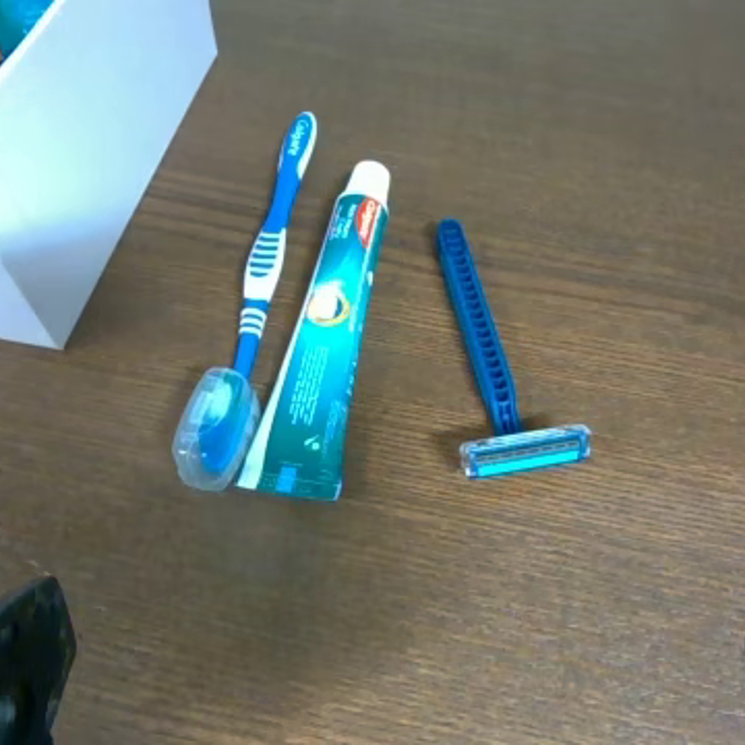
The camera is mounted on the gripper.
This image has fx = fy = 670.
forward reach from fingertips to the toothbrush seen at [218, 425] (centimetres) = 11
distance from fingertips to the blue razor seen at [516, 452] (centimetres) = 13
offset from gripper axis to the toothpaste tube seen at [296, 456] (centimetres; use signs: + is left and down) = 3, 5
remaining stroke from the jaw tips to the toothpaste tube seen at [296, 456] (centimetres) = 12
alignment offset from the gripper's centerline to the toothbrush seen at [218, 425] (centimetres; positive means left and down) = 6, 3
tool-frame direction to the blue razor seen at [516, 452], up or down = down
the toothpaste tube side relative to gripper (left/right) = left
